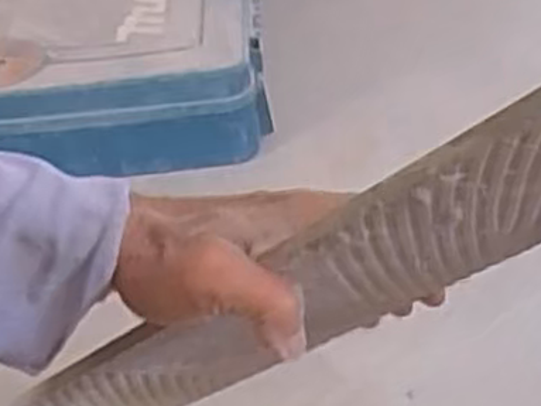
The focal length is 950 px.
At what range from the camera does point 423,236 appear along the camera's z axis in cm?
36.8

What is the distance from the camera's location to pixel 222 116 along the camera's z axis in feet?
3.21

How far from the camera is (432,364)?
768 mm

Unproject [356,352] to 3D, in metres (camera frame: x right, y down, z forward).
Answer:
(0.070, 0.122, 0.773)

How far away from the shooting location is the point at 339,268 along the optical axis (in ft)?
1.29

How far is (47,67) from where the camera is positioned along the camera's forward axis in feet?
3.20

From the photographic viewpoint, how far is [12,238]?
40.0cm

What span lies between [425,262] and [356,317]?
82mm

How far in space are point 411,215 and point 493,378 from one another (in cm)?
44.5

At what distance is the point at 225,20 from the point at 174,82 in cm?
10.7

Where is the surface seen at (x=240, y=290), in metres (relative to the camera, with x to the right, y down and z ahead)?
(-0.011, 0.034, 0.375)

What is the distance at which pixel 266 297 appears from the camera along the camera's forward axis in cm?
37.6

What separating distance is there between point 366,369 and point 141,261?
409 mm

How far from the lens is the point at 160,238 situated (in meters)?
0.40

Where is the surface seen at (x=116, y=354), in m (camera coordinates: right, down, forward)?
(-0.073, 0.073, 0.479)

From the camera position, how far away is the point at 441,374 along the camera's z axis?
761 millimetres

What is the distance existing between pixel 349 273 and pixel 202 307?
0.211 feet
